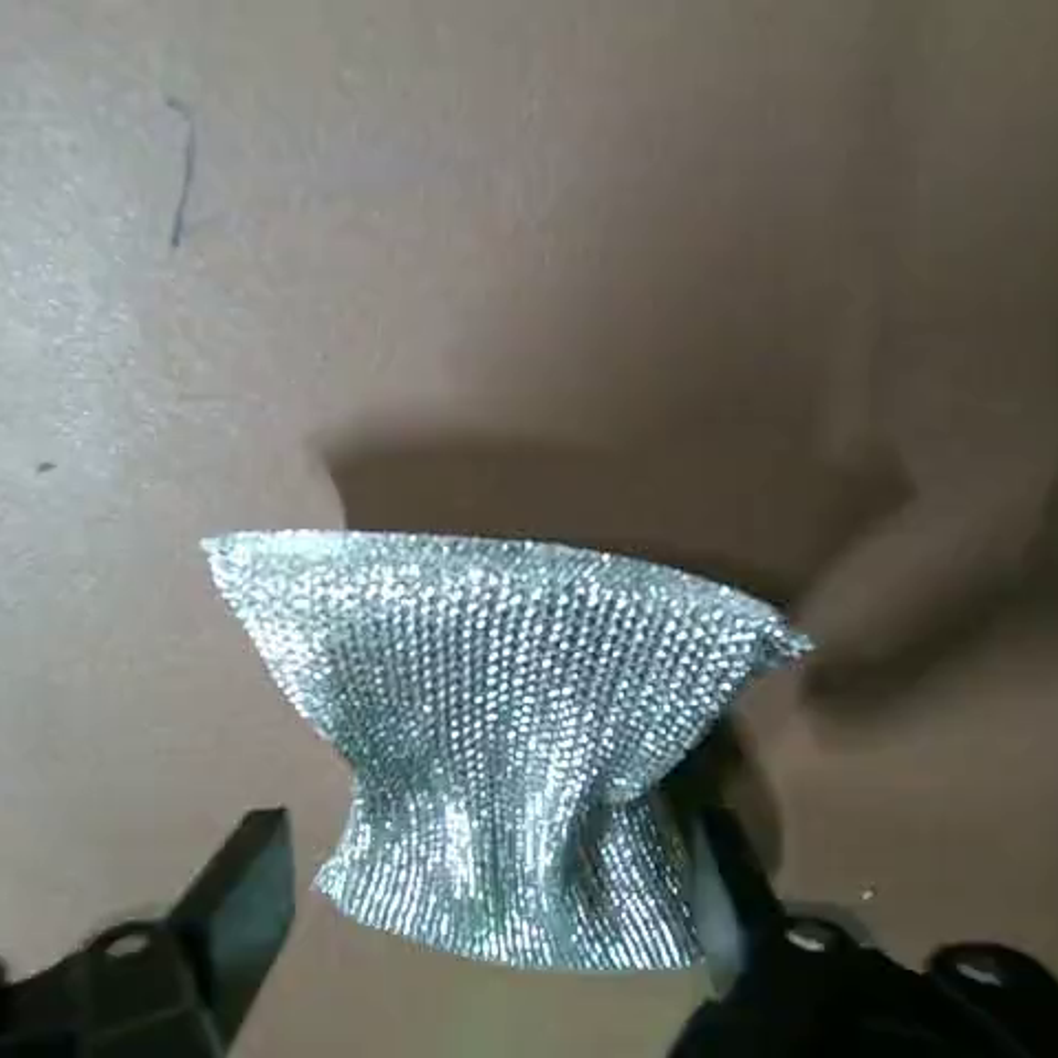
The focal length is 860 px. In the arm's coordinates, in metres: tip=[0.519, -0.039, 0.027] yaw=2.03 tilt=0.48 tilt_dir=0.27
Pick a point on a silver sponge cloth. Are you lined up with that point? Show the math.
Silver sponge cloth: at (508, 737)
Going straight down, the gripper lands at: (500, 816)
Gap right in the picture ≈ 0.001 m
Gap up in the picture ≈ 0.021 m
Picture right, in the arm's axes = (cos(yaw), sin(yaw)) = (cos(2.03), sin(2.03)) = (-0.443, 0.896)
Picture up, in the arm's axes = (-sin(yaw), cos(yaw)) = (-0.896, -0.443)
Move = gap right · picture right + gap up · picture up = 0.001 · (-0.443, 0.896) + 0.021 · (-0.896, -0.443) = (-0.019, -0.008) m
New position = tip + move = (0.519, -0.039) + (-0.019, -0.008) = (0.500, -0.047) m
Length of the move = √((-0.019)² + (-0.008)²) = 0.021 m
Lined up (within 0.02 m)? 0.021 ≥ 0.02, so no
